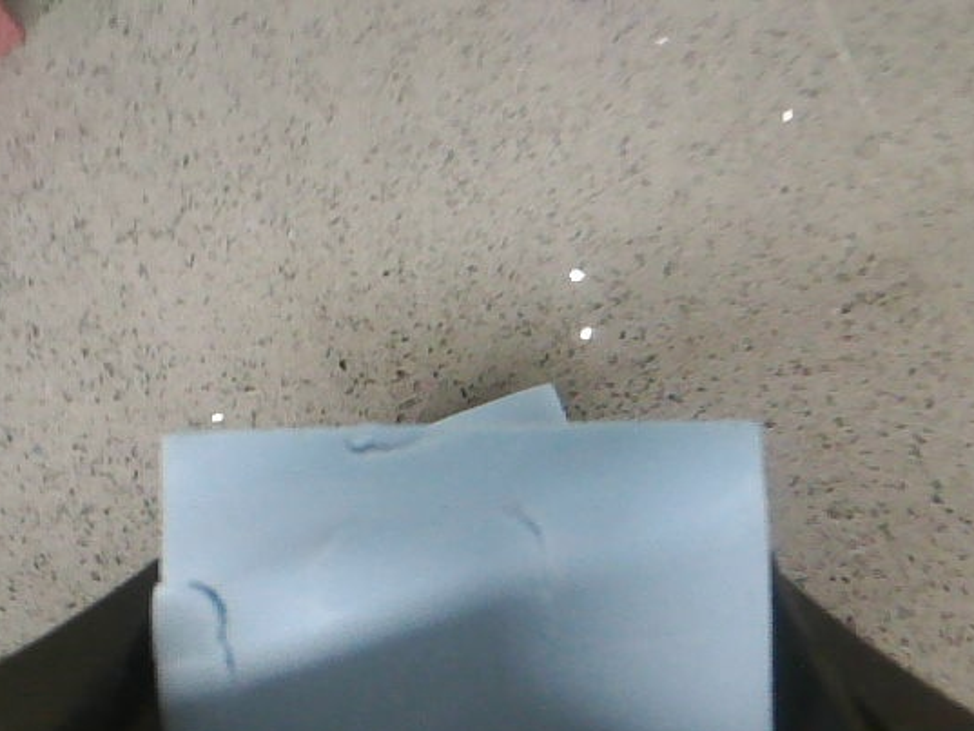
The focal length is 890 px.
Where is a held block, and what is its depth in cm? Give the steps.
Position in the image: (461, 626)
Edge pixels: (153, 628), (771, 628)
Span in the image = 771 - 153 = 618 px
Real span ≈ 6.1 cm
Depth = focal length × real span / span in the image = 890 × 6.1 / 618 = 8.8 cm
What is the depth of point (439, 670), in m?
0.09
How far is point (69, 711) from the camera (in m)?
0.07
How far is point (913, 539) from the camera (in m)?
0.23
